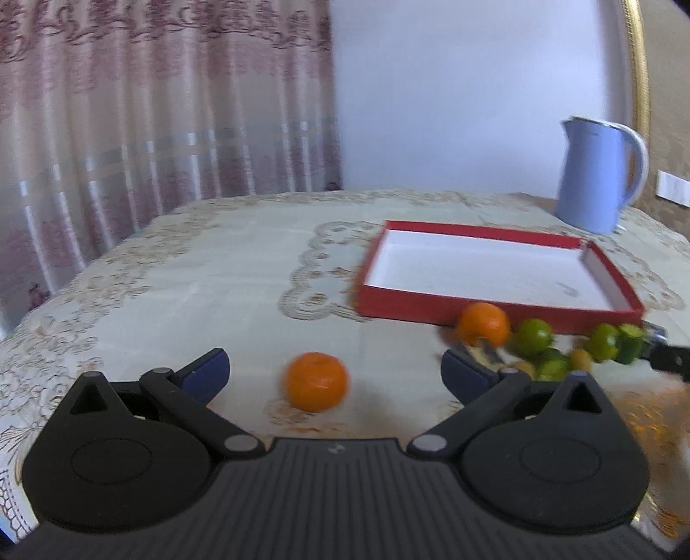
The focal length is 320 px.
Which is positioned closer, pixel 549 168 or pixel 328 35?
pixel 549 168

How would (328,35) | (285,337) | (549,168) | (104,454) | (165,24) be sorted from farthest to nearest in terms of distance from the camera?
(328,35), (549,168), (165,24), (285,337), (104,454)

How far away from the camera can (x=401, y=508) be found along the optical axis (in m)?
0.04

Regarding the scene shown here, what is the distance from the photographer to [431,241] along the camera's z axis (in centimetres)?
44.1

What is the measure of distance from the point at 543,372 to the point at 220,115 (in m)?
1.07

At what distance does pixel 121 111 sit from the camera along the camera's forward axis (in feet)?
1.97

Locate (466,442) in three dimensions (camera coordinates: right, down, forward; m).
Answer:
(0.029, 0.038, 0.060)

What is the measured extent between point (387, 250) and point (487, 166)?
0.92m

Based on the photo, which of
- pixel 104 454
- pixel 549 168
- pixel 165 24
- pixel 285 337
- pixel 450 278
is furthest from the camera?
pixel 549 168

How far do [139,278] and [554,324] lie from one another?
1.932ft

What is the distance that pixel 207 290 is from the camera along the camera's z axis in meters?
0.42

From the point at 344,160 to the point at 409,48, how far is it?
1.942 ft

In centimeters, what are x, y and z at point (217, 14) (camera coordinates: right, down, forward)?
(-39.7, -86.1, 75.4)

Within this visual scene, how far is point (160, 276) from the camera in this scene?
477 millimetres

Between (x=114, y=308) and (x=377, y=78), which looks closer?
(x=114, y=308)

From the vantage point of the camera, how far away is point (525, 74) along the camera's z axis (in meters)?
0.85

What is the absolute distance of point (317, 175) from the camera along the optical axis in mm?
1370

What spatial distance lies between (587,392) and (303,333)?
0.27 metres

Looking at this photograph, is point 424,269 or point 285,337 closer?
point 285,337

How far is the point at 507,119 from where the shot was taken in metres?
0.98

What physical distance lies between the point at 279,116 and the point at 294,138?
0.416 ft

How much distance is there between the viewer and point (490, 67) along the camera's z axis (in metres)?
0.91

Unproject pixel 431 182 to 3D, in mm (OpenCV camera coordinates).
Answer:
(389, -374, 1243)
